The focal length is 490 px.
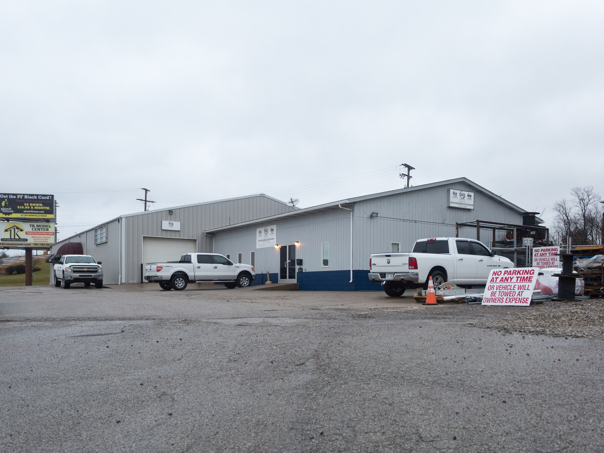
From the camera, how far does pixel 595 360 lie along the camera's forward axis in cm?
489

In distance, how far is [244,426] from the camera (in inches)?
129

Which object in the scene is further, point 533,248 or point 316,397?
point 533,248

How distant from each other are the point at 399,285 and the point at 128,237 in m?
18.5

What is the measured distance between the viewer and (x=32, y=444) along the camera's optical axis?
304 centimetres

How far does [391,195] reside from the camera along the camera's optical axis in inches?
858

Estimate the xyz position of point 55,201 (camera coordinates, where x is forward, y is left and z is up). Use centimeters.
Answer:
(4475, 2267, 225)

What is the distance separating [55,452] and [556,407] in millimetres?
3375

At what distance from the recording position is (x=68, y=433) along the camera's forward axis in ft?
10.6

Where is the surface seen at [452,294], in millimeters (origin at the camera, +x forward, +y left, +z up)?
(12875, -3991, -1794)

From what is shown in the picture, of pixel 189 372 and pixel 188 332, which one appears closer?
pixel 189 372

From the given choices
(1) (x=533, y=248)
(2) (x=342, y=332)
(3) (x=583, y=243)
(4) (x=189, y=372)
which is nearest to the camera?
(4) (x=189, y=372)

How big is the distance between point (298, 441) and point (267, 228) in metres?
23.8

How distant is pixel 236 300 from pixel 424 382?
1099 cm

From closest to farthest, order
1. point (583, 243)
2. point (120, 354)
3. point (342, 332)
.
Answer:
point (120, 354) < point (342, 332) < point (583, 243)

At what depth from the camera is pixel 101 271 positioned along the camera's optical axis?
85.8 feet

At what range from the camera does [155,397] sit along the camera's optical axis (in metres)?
3.95

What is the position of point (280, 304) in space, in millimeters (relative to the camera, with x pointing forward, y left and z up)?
(12929, 561, -2066)

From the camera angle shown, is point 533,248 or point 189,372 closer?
point 189,372

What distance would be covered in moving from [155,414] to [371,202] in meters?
18.2

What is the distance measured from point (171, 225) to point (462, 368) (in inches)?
1078

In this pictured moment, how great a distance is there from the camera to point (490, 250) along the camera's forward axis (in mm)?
19969

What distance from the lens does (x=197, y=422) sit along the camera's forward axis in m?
3.38
